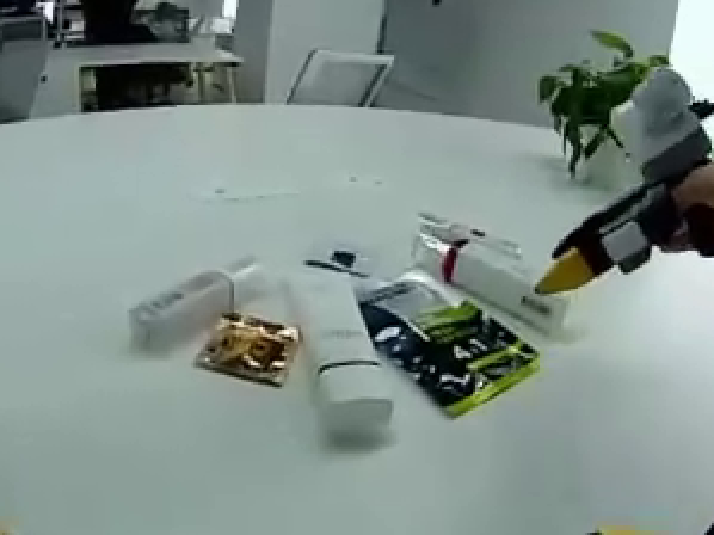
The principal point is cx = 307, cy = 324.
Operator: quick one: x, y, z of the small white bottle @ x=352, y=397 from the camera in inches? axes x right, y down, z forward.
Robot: 1.2, 2.0, 11.5
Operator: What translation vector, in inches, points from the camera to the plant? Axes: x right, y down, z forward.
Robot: 23.1, -18.1, 34.3
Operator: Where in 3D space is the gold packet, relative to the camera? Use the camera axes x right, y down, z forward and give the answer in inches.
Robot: -1.4, 1.0, 14.2
